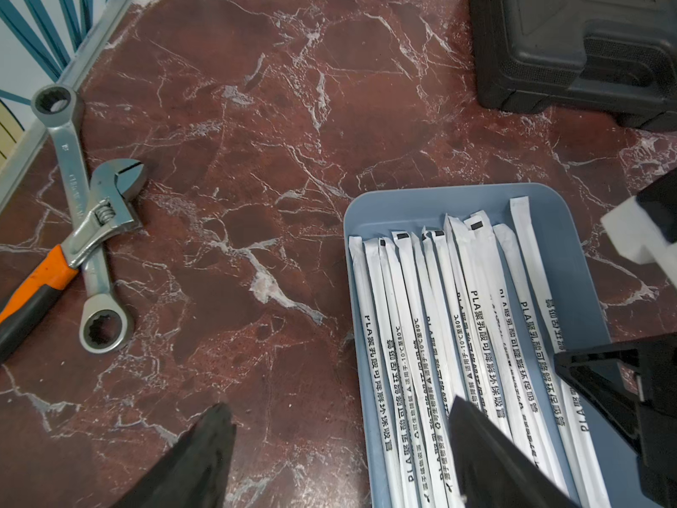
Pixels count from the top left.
The side of the gripper that the black case @ [645, 60] is on is the right.
To touch the shallow blue-grey plastic storage box @ [380, 212], the robot must shift its gripper 0.033 metres right, 0.007 metres up and 0.165 metres forward.
From the wrist cam's viewpoint, getting the tool on the black case @ [645, 60] means going up.
The black case @ [645, 60] sits 0.274 metres from the camera.
